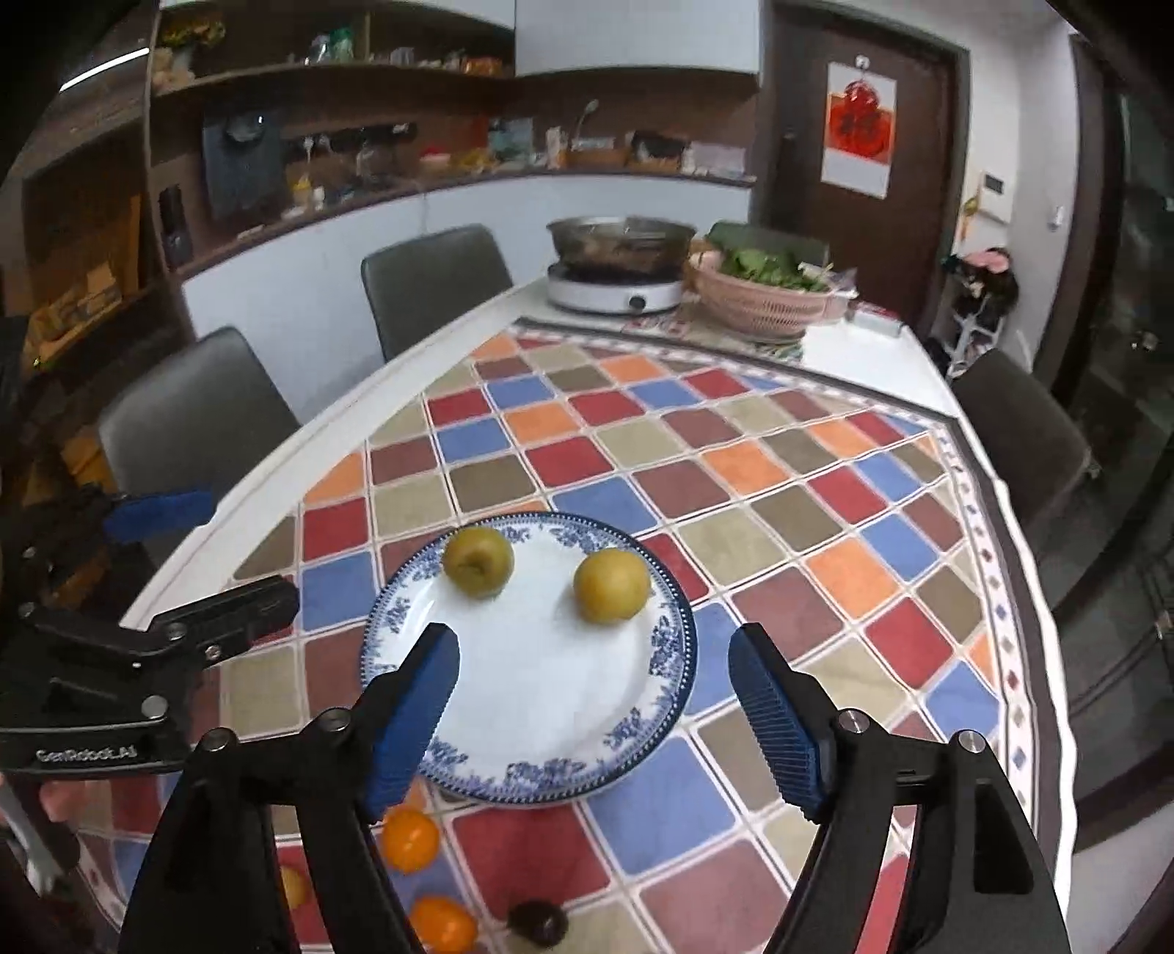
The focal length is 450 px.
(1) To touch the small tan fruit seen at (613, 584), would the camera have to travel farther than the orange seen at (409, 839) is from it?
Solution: yes
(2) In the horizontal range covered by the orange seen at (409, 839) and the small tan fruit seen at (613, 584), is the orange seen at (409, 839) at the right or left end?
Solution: left
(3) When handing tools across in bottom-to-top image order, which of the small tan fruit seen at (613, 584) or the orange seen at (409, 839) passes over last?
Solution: the small tan fruit
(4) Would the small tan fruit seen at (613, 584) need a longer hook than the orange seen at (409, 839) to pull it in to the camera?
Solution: yes
